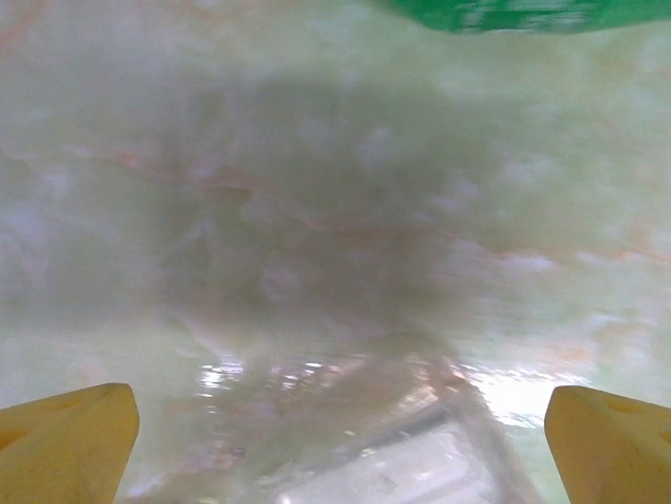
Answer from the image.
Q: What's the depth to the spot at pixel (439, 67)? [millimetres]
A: 129 millimetres.
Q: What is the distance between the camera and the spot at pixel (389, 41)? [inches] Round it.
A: 5 inches.
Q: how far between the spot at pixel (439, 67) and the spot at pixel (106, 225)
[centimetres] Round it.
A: 12 centimetres.
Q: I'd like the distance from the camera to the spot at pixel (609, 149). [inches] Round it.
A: 5 inches.
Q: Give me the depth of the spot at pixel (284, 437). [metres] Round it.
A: 0.14 metres.
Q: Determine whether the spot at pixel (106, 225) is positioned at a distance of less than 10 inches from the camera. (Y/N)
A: Y.
